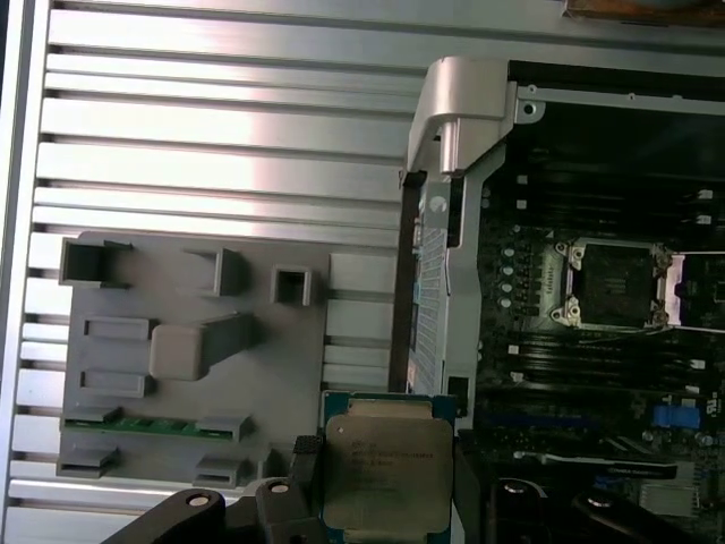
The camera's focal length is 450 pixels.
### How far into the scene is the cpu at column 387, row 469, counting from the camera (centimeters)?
14.9 centimeters

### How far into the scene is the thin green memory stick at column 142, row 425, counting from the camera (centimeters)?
36.4 centimeters

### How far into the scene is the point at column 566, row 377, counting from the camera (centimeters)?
36.5 centimeters

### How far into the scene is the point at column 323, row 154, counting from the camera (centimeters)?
39.4 centimeters

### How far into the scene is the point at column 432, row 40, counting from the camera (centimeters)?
39.6 centimeters

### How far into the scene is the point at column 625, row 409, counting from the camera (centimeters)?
36.5 centimeters

